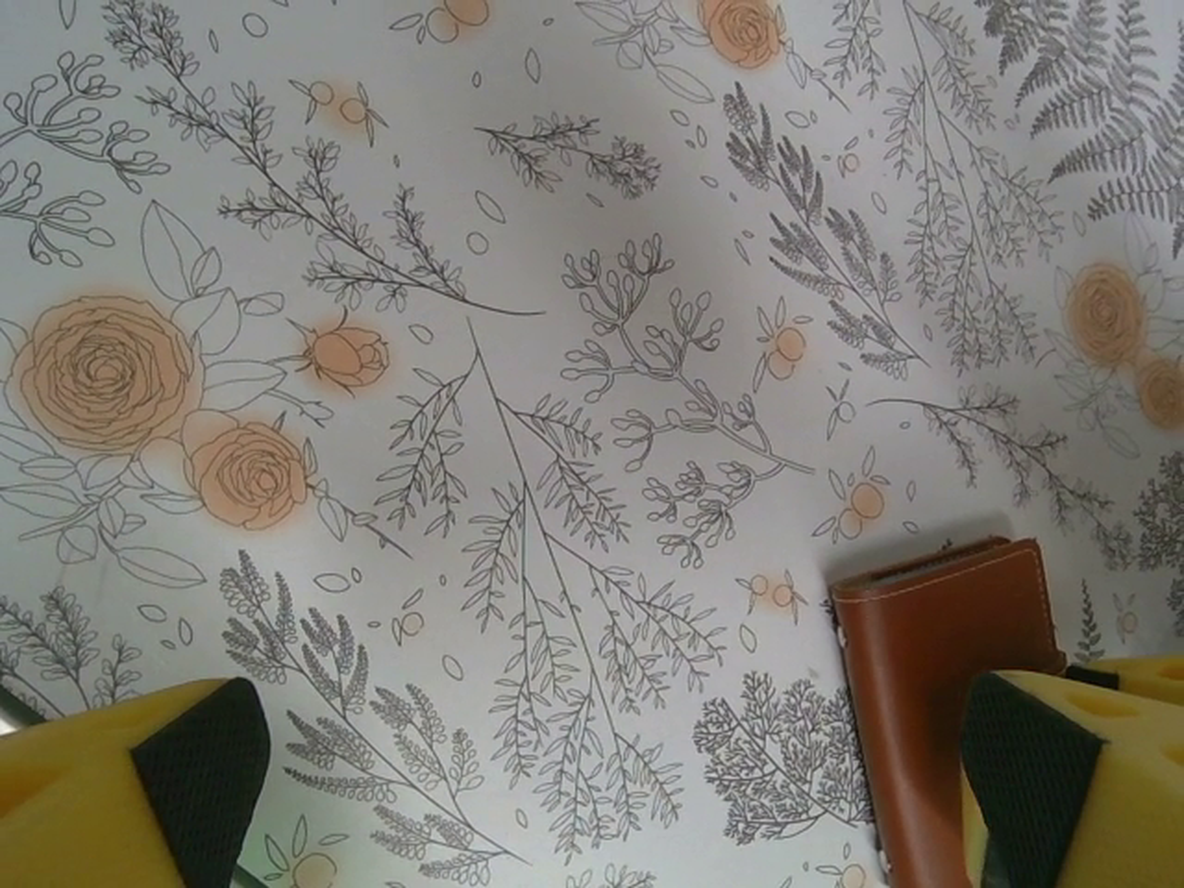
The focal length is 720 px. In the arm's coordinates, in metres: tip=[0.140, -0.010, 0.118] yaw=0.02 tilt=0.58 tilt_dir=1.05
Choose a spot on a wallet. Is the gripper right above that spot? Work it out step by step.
Wallet: pixel (927, 624)
Spot straight below the gripper: (480, 586)
Error right in the image: about 0.132 m
Error up in the image: about -0.018 m
Image right, in the arm's axes = (cos(yaw), sin(yaw)) = (cos(0.02), sin(0.02)) = (1.000, 0.020)
Image up, in the arm's axes = (-sin(yaw), cos(yaw)) = (-0.020, 1.000)
Move = error right * image right + error up * image up = 0.132 * (1.000, 0.020) + (-0.018) * (-0.020, 1.000) = (0.132, -0.015) m
Goal = tip + move = (0.140, -0.010) + (0.132, -0.015) = (0.272, -0.025) m
Length of the move = sqrt(0.132^2 + (-0.015)^2) = 0.133 m
Lined up (within 0.02 m)? 0.133 >= 0.02, so no
